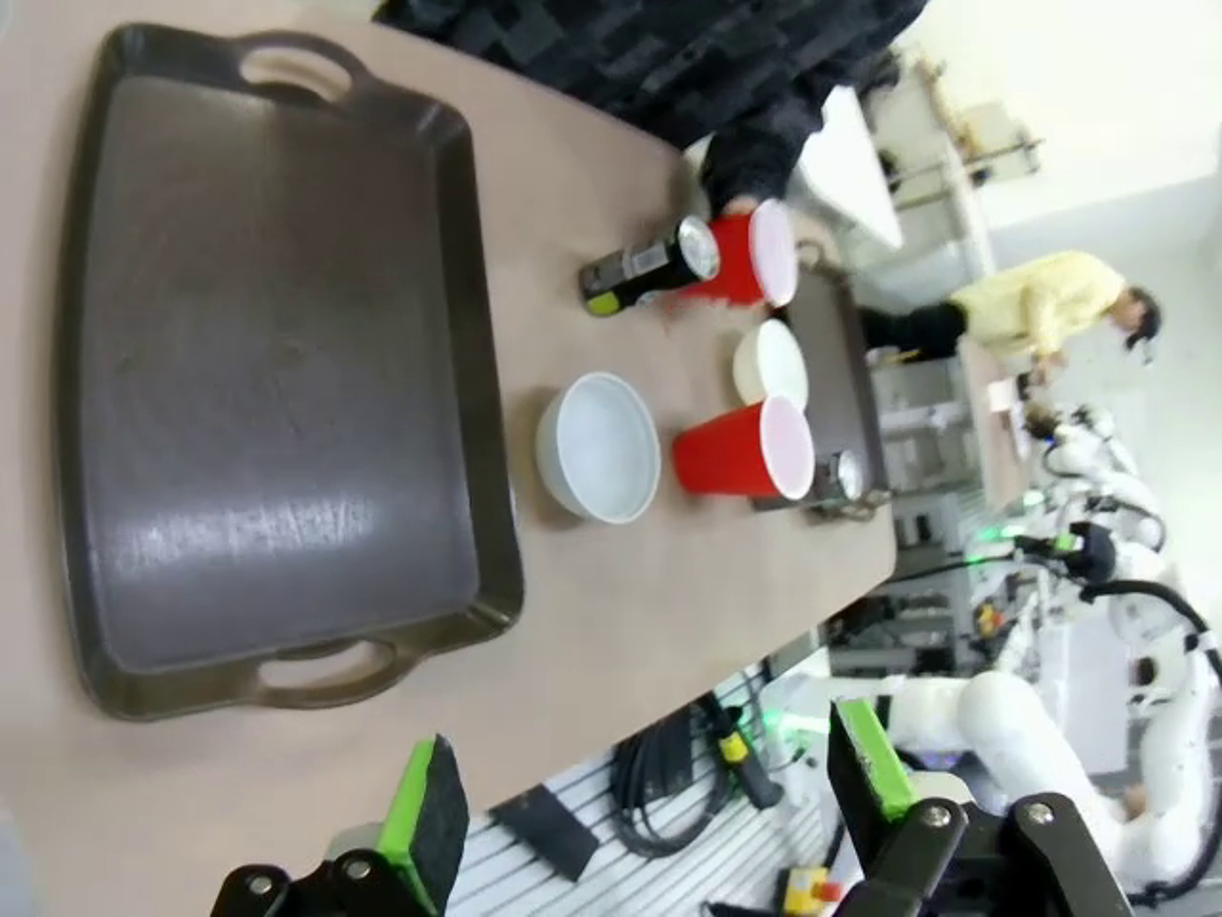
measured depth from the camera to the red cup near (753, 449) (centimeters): 60.8
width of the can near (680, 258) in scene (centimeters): 4.5
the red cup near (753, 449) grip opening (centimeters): 8.0
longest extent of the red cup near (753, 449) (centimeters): 13.9
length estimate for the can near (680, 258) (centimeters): 12.7
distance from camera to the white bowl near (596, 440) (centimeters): 57.7
